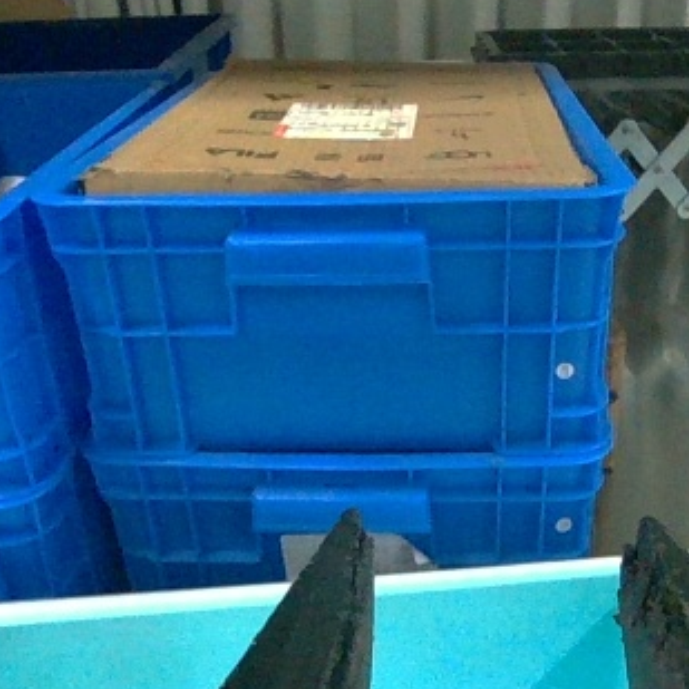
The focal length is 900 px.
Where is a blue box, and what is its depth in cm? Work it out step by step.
Position in the image: (395, 319)
Endpoints: (87, 355), (614, 249)
Size in pixels = √((614 − 87)² + (355 − 249)²) = 538 px
Real size ≈ 29.5 cm
Distance = focal length × real size / size in pixels = 900 × 29.5 / 538 = 49.3 cm
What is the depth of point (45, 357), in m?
0.499
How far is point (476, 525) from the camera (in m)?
0.541
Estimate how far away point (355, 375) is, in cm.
50.5
